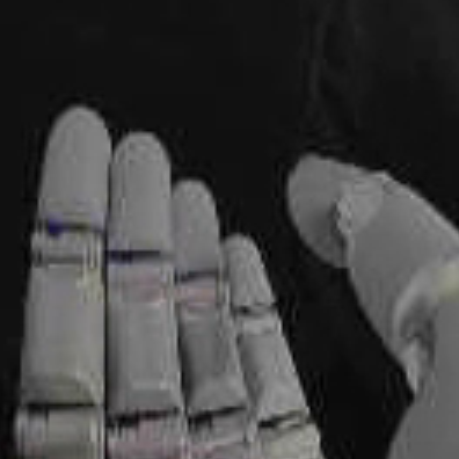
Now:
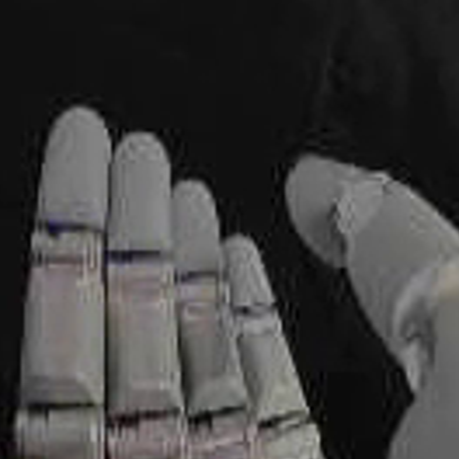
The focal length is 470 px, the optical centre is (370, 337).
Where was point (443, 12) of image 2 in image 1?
[437, 13]
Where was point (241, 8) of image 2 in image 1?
[234, 7]
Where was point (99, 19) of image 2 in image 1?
[89, 16]
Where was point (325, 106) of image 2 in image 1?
[317, 107]
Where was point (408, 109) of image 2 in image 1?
[402, 111]
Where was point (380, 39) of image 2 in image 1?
[374, 40]
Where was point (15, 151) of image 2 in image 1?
[3, 150]
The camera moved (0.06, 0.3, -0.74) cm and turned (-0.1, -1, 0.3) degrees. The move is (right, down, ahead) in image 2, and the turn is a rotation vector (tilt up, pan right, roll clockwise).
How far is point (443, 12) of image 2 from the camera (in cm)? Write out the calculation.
Match in image 1: (437, 13)
Lens distortion: too large to triangulate
Depth ≈ 74.5 cm
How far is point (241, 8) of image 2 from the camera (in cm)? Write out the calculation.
Match in image 1: (234, 7)
Lens distortion: too large to triangulate
Depth ≈ 58.2 cm
